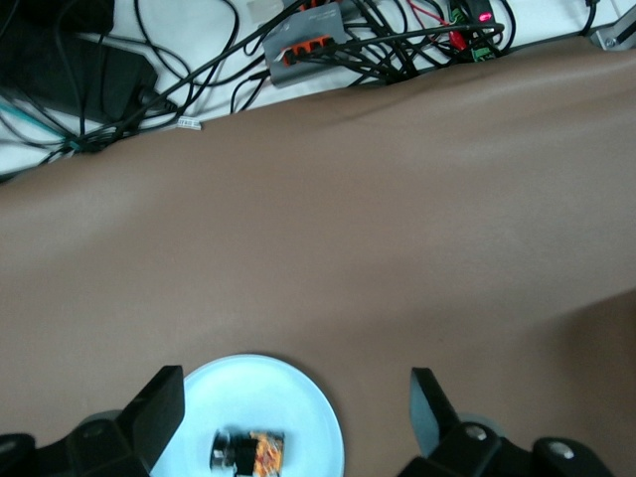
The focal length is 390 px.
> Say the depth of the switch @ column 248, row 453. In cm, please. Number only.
35.7
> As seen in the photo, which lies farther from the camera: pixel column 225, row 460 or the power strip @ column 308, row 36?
power strip @ column 308, row 36
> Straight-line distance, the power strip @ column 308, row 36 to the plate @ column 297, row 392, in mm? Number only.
389
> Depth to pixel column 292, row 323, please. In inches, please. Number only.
15.8
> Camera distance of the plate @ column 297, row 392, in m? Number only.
0.383
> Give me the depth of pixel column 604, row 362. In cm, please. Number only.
40.2
